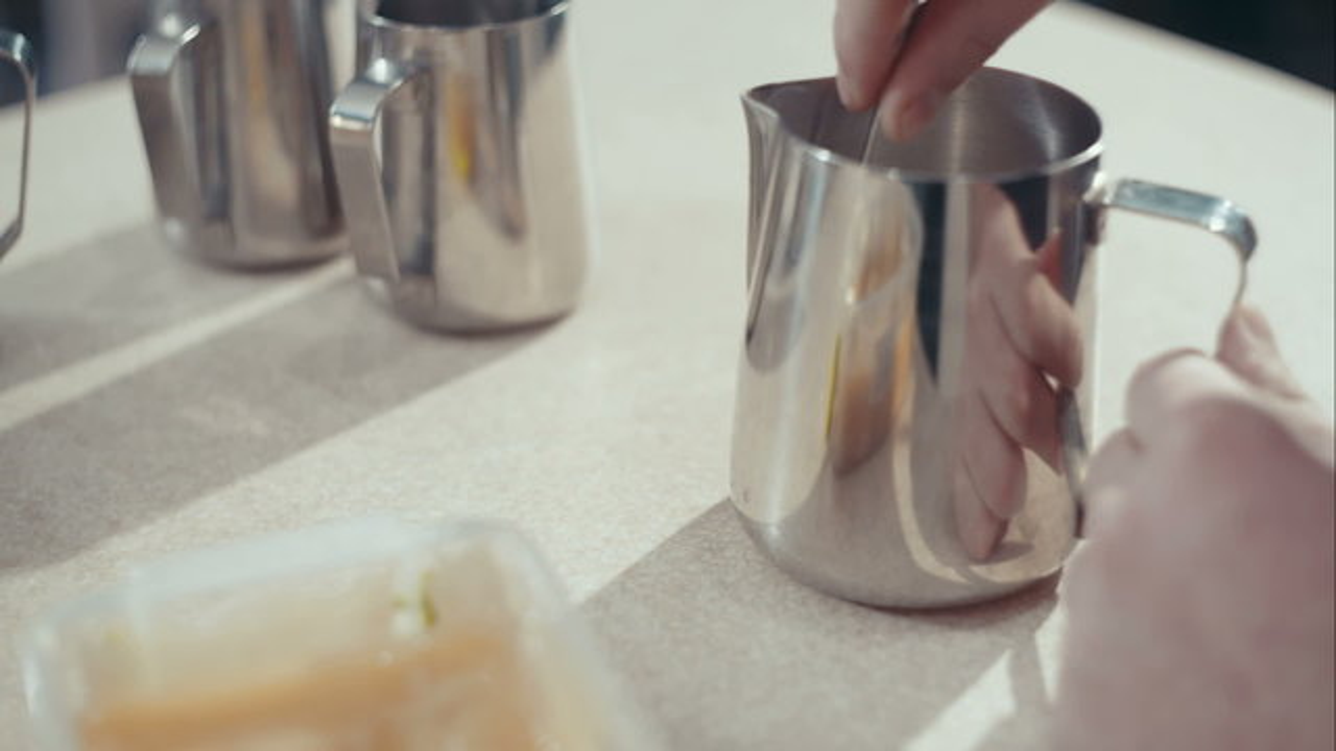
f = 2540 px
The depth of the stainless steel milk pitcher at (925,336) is 568 millimetres.
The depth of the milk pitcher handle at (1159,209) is 570 millimetres.
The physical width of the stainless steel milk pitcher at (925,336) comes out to 78 millimetres.
